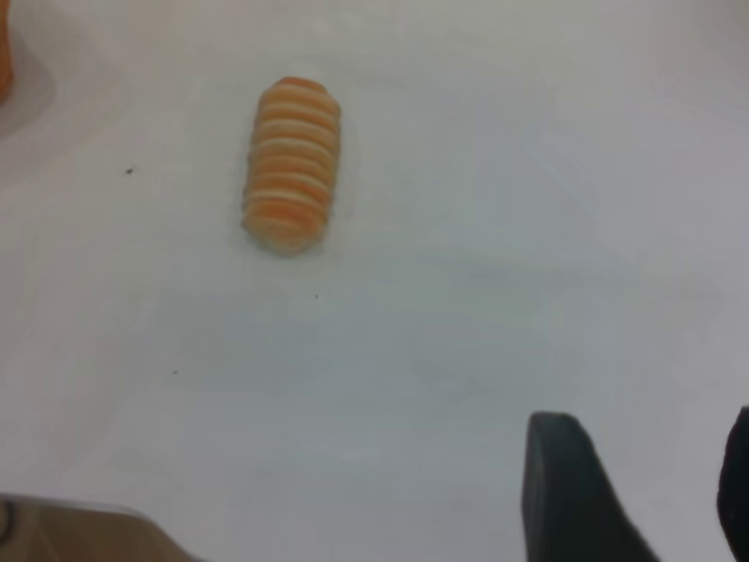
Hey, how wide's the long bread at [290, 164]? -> That'd be about 2.5 inches.
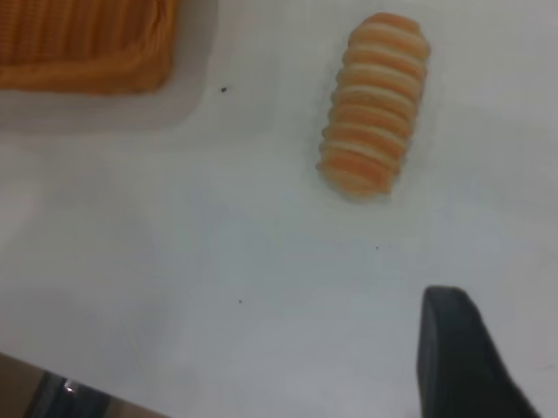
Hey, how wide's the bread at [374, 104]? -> That'd be about 2.4 inches.
